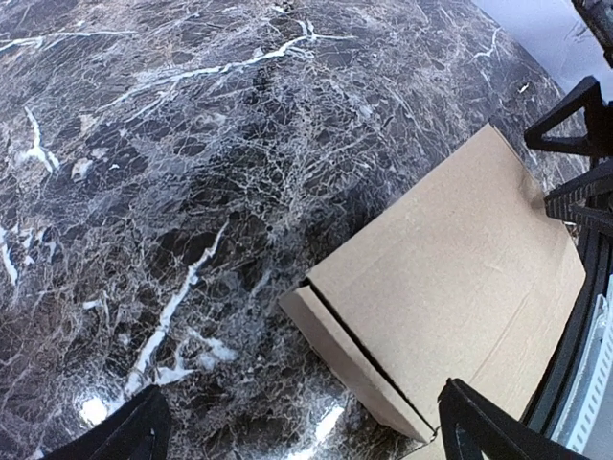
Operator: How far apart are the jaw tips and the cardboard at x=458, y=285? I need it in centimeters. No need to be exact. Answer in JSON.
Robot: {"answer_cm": 9}
